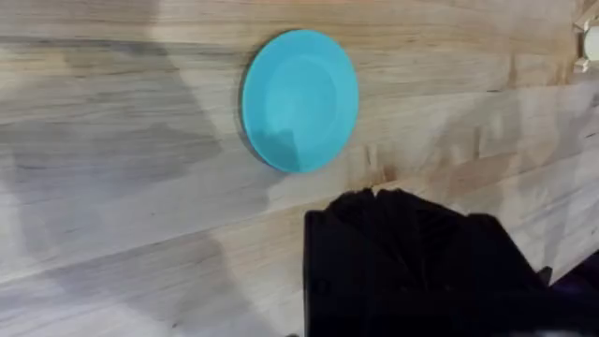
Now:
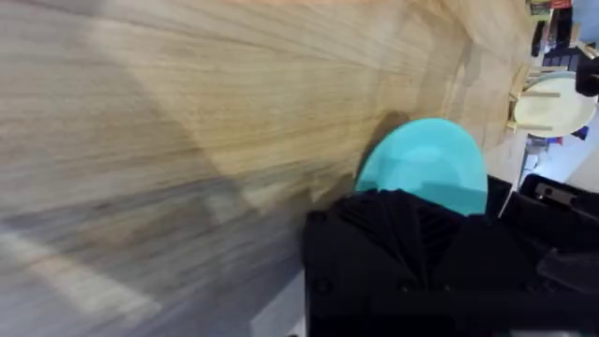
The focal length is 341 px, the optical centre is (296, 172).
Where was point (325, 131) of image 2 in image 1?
[222, 25]
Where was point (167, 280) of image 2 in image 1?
[90, 94]
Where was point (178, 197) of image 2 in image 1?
[92, 47]
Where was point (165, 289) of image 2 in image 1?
[90, 100]
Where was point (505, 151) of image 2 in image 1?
[580, 95]
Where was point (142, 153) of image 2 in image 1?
[65, 18]
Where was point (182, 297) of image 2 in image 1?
[103, 108]
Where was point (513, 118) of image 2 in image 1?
[584, 55]
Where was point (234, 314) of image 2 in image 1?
[147, 135]
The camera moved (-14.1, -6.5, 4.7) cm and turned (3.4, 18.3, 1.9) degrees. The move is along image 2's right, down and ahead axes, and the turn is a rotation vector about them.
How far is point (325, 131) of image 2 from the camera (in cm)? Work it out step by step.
Match in image 1: (222, 25)
Lens distortion: small
With the camera's turn undone = (222, 25) rotated by (-3.4, -18.3, -1.9) degrees = (93, 35)
Shift in x = 93 - 325 = -232 px
Pixels from centre = 93 - 296 = -203 px
Depth = (focal length · move right - pixels from centre · move ahead) / shift = (341 · (-14.1) - (-203) · 4.7) / (-232) = (-4808.1 - (-954.1)) / (-232) = -3854 / (-232) = 16.6 cm
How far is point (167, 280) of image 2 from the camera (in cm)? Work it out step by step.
Match in image 1: (90, 94)
Lens distortion: small
With the camera's turn undone = (90, 94) rotated by (-3.4, -18.3, -1.9) degrees = (-101, 105)
Shift in x = -101 - 167 = -268 px
Pixels from centre = -101 - 296 = -397 px
Depth = (focal length · move right - pixels from centre · move ahead) / shift = (341 · (-14.1) - (-397) · 4.7) / (-268) = (-4808.1 - (-1865.9)) / (-268) = -2942.2 / (-268) = 11.0 cm
